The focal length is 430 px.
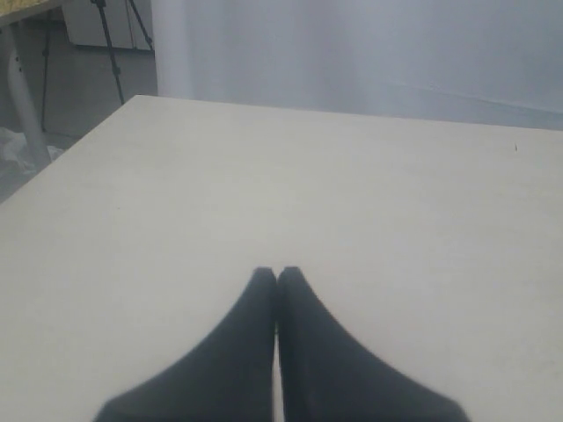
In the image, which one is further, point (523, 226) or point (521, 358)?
point (523, 226)

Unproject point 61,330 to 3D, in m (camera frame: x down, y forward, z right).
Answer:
(0.103, 0.325, -0.163)

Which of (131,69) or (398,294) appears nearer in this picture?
(398,294)

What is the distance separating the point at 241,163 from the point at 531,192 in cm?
32.9

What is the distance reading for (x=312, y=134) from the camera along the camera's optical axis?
60.0cm

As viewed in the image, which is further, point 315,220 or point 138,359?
point 315,220

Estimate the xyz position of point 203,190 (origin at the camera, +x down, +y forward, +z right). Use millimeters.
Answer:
(-1, 481, -85)

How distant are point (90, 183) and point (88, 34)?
126.02 inches

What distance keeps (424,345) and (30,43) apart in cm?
376.3

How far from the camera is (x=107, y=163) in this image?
20.70 inches

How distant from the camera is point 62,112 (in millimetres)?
2459

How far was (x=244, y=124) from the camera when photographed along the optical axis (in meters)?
0.624

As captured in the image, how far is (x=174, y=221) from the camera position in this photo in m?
0.433

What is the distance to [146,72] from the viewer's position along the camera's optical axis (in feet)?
9.460

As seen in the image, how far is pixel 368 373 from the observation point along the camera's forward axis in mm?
68

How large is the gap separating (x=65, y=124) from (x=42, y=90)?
47.8cm

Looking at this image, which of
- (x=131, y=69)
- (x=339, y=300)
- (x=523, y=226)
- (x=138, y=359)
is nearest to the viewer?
(x=138, y=359)

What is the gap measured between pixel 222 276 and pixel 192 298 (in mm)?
32

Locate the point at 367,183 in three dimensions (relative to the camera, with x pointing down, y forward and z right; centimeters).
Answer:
(-0.9, 49.8, 10.1)

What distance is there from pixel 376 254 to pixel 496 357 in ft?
0.408

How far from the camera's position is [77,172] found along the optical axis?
1.661 ft

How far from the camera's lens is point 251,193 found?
18.73 inches

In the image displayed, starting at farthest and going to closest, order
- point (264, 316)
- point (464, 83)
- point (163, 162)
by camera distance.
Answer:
point (464, 83), point (163, 162), point (264, 316)
